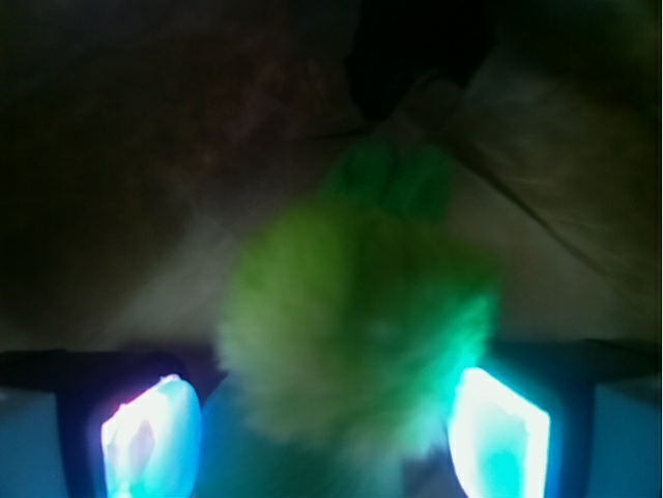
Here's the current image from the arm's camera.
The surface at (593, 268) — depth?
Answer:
Maybe 74mm.
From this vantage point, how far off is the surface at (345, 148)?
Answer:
Approximately 80mm.
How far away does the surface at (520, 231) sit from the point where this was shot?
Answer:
It's 77mm away.
